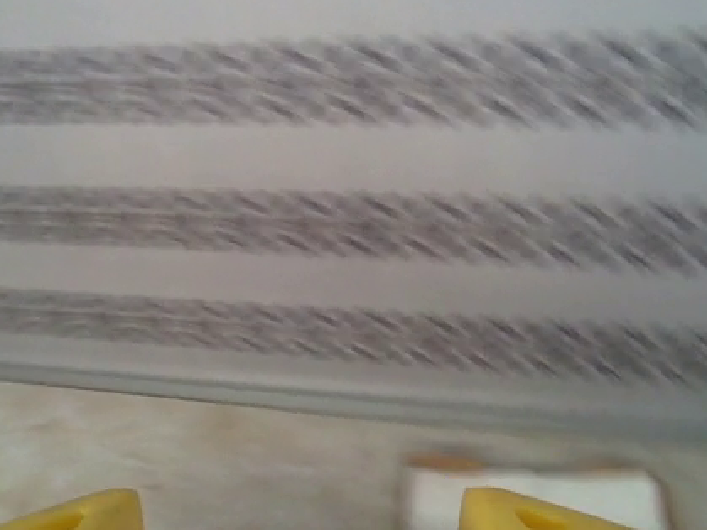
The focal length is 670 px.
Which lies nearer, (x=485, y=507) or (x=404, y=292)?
(x=485, y=507)

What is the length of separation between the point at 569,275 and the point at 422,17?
262 mm

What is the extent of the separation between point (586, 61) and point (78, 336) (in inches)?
23.29

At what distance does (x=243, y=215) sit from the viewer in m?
0.61

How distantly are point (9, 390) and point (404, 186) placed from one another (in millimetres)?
512

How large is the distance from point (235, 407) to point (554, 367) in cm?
32.8

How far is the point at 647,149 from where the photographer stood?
526mm

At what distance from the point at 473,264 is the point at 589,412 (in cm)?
21.3

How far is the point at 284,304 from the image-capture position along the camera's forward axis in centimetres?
67.1

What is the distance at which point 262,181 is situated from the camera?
591 mm

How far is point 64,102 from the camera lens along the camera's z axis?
570mm

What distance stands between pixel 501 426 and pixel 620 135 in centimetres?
31.2

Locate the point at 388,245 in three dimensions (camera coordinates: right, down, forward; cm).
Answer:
(3.1, -1.8, 61.3)

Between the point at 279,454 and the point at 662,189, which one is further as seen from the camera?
the point at 279,454

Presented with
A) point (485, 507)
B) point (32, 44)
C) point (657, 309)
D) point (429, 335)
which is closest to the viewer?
point (485, 507)

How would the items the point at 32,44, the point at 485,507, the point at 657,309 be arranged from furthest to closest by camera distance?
the point at 657,309 → the point at 32,44 → the point at 485,507

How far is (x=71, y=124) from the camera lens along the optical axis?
22.90 inches

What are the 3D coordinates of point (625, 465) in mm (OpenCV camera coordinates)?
(253, 187, 638)

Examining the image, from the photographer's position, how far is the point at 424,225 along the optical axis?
1.948ft

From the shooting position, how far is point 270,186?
1.946ft

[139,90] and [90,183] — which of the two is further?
[90,183]

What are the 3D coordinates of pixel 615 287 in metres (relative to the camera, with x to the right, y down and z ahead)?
(0.229, 0.020, 0.604)

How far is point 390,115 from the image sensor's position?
539mm
